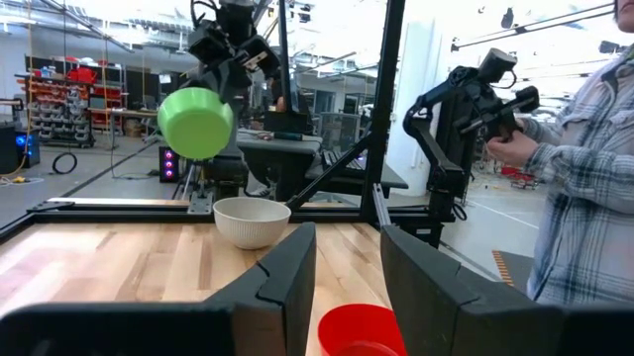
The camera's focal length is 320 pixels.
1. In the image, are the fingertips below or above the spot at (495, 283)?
above
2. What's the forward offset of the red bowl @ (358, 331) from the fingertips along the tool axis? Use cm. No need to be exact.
20 centimetres
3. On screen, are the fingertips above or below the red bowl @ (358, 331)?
above
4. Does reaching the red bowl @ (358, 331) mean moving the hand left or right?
right
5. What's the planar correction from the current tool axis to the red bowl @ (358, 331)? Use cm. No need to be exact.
3 centimetres right; 25 centimetres down
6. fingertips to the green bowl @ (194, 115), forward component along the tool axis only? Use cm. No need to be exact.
39 centimetres
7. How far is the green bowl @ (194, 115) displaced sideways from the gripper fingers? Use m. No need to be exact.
0.20 metres left
